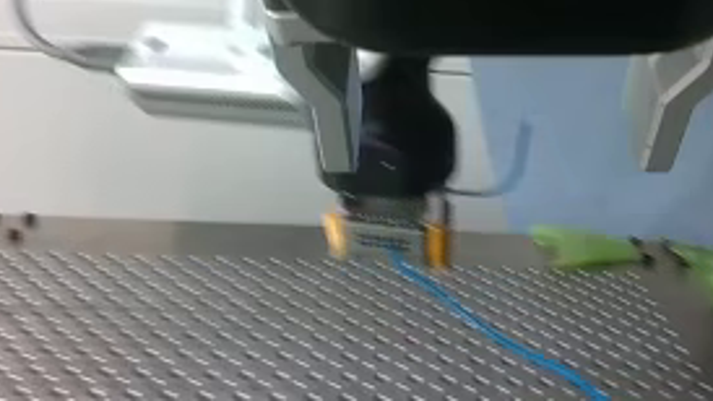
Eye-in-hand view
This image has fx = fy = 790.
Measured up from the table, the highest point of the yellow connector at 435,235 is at 12.3 cm.
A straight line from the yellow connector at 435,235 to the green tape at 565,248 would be 26.5 cm long.
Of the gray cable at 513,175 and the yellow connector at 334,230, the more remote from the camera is the gray cable.
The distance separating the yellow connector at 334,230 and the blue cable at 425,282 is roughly 19.3 cm.
